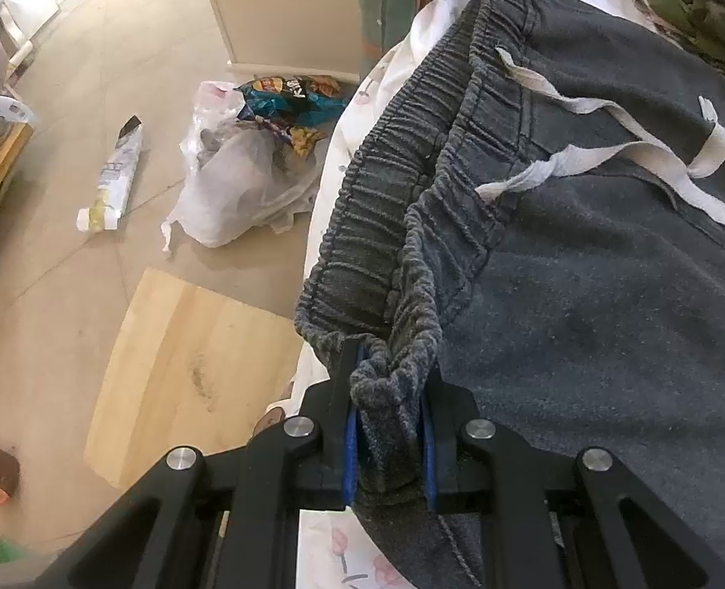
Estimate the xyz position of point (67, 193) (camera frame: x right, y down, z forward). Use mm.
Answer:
(-776, -237, 760)

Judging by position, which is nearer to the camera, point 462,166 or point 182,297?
point 462,166

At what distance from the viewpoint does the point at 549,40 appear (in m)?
0.196

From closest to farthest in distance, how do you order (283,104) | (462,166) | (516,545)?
1. (516,545)
2. (462,166)
3. (283,104)

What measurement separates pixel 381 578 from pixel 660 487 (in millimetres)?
129

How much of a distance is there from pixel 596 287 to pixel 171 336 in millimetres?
535

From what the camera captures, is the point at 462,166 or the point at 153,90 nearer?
the point at 462,166

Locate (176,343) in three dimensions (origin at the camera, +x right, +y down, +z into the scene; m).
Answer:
(-0.270, 0.076, 0.511)

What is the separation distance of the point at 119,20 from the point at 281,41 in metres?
1.113

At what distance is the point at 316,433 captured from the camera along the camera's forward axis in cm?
7.7

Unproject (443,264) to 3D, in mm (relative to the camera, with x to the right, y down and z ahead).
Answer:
(33, -12, 155)

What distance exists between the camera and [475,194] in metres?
0.164

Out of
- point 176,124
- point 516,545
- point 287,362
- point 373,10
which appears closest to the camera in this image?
point 516,545

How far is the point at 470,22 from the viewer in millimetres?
201

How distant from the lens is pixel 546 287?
15.1 cm

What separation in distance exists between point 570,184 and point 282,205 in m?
0.554

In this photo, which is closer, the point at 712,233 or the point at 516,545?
the point at 516,545

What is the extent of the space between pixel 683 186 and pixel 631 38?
139 mm

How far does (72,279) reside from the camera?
2.262ft

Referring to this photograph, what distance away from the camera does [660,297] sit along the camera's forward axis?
0.473 ft

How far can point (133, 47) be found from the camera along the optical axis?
0.924 meters

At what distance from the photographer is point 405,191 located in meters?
0.176

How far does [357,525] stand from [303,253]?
22.64 inches
